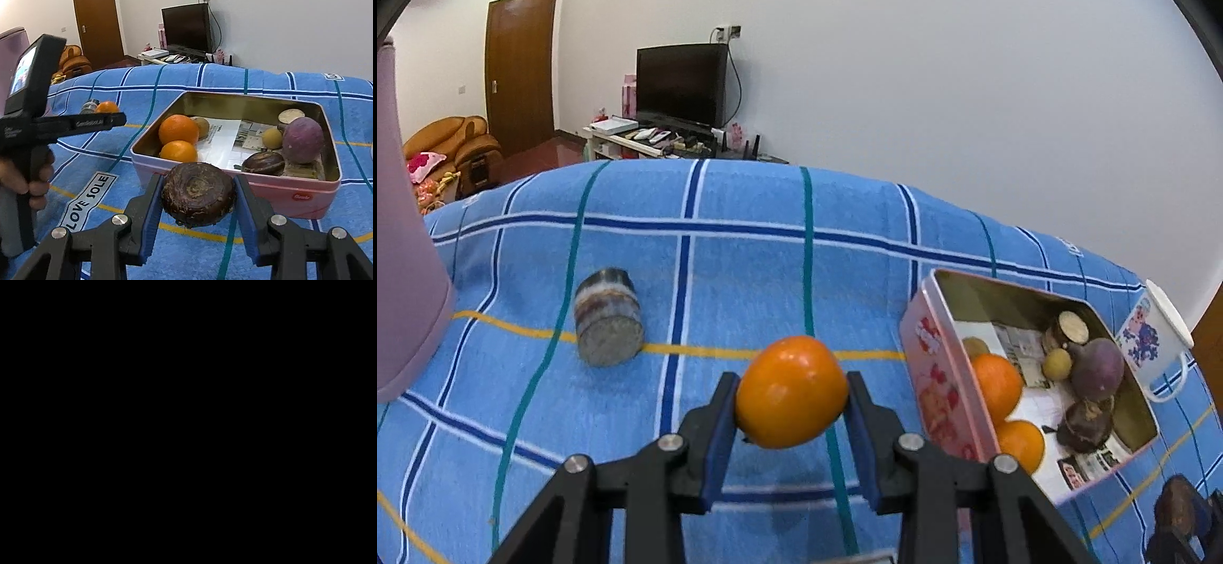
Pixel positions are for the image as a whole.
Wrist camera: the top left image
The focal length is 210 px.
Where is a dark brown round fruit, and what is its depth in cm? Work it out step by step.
Location: (198, 194)
Opposite edges: (164, 187), (233, 205)
Size in pixels = sqrt((233 - 164)**2 + (205 - 187)**2) = 71 px
Real size ~ 3.7 cm
Distance from the camera = focal length * real size / size in pixels = 210 * 3.7 / 71 = 10.9 cm
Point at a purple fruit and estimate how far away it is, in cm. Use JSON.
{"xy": [303, 141], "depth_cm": 19.8}
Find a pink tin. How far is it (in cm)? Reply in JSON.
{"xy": [307, 197], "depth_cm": 15.0}
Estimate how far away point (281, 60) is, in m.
1.328
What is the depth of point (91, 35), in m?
3.710
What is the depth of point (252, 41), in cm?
147.2
